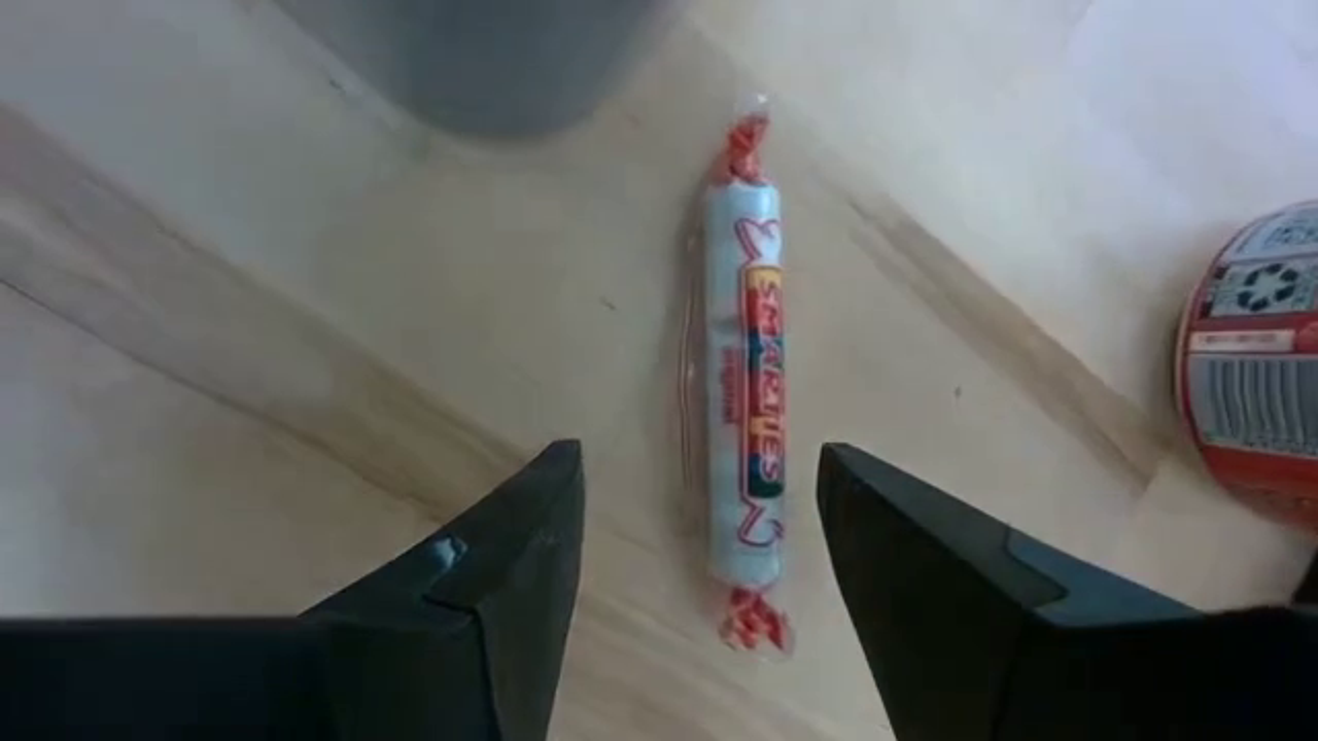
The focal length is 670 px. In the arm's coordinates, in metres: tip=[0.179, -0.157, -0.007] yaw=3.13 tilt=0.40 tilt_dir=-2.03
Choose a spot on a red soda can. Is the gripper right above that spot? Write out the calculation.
Red soda can: at (1257, 371)
Going straight down, the gripper lands at: (719, 481)
Offset right in the picture ≈ 0.097 m
Offset up in the picture ≈ 0.018 m
Picture right, in the arm's axes = (cos(yaw), sin(yaw)) = (cos(3.13), sin(3.13)) = (-1.000, 0.012)
Picture up, in the arm's axes = (-sin(yaw), cos(yaw)) = (-0.012, -1.000)
Move = offset right × picture right + offset up × picture up = 0.097 × (-1.000, 0.012) + 0.018 × (-0.012, -1.000) = (-0.097, -0.017) m
New position = tip + move = (0.179, -0.157) + (-0.097, -0.017) = (0.082, -0.174) m
Length of the move = √((-0.097)² + (-0.017)²) = 0.098 m
Lined up (within 0.02 m)? 0.098 ≥ 0.02, so no
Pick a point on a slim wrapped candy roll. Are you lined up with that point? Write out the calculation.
Slim wrapped candy roll: at (742, 371)
Going straight down, the gripper lands at: (719, 481)
Offset right in the picture ≈ 0.003 m
Offset up in the picture ≈ 0.018 m
Picture right, in the arm's axes = (cos(yaw), sin(yaw)) = (cos(3.13), sin(3.13)) = (-1.000, 0.012)
Picture up, in the arm's axes = (-sin(yaw), cos(yaw)) = (-0.012, -1.000)
Move = offset right × picture right + offset up × picture up = 0.003 × (-1.000, 0.012) + 0.018 × (-0.012, -1.000) = (-0.003, -0.018) m
New position = tip + move = (0.179, -0.157) + (-0.003, -0.018) = (0.176, -0.175) m
Length of the move = √((-0.003)² + (-0.018)²) = 0.018 m
Lined up (within 0.02 m)? 0.018 < 0.02, so yes
